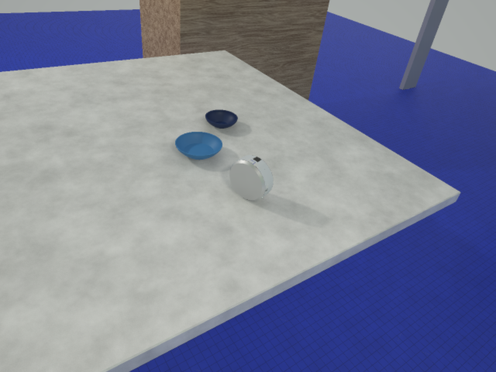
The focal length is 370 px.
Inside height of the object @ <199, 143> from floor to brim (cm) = 2
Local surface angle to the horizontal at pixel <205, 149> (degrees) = 1
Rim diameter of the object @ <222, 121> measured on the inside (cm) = 8
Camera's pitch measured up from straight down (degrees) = 54
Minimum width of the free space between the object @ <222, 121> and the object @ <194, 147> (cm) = 6
